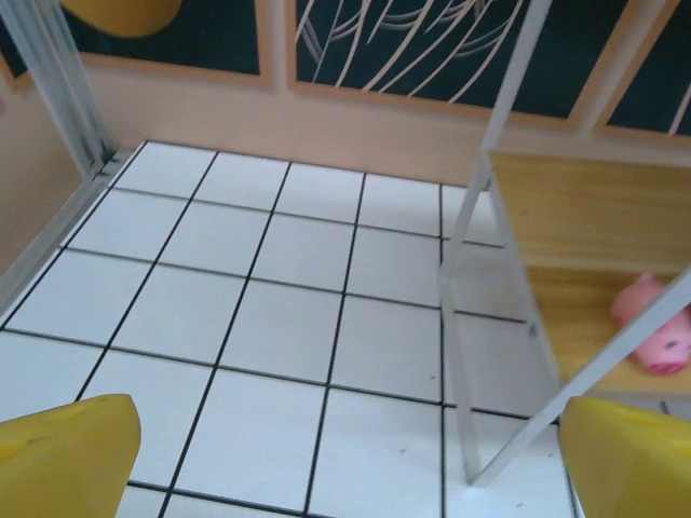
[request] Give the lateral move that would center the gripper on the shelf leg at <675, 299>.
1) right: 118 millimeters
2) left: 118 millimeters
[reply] 1) right: 118 millimeters
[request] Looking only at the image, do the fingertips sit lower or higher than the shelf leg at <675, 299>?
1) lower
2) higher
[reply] 1) lower
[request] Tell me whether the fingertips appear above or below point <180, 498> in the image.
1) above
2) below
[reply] 1) above
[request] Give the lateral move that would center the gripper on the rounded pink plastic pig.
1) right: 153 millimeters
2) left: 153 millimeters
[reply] 1) right: 153 millimeters
